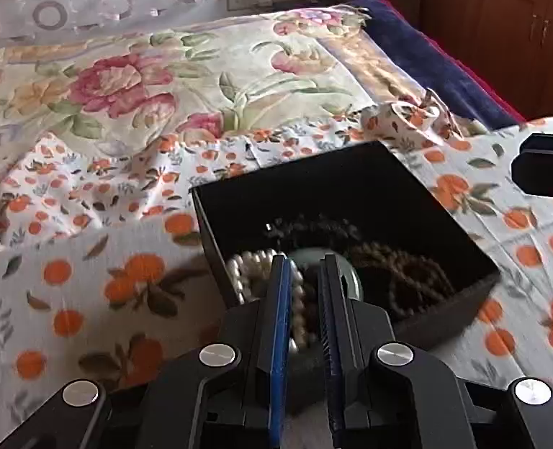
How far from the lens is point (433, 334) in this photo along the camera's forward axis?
215mm

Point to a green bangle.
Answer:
(349,274)

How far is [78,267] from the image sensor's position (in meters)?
0.279

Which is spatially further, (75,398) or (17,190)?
(17,190)

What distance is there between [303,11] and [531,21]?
0.797 metres

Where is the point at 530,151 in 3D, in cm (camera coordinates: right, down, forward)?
(9.3, -2.4, 14.2)

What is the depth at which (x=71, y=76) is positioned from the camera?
1019 millimetres

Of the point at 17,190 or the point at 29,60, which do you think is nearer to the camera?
the point at 17,190

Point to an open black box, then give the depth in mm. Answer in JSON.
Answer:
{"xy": [306, 173], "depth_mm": 275}

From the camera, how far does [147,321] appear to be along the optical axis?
254 mm

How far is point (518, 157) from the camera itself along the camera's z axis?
14.6 centimetres

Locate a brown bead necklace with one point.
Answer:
(407,274)

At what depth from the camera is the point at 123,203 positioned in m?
0.682

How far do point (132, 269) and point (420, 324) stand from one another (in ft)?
0.595

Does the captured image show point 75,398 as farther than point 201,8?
No

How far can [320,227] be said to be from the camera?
28.6 centimetres

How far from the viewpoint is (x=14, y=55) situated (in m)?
1.060

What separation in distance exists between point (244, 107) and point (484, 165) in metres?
0.640

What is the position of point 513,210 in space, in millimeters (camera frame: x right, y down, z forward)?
(186, -6, 313)

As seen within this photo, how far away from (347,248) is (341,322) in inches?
7.21

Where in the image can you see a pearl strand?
(245,270)
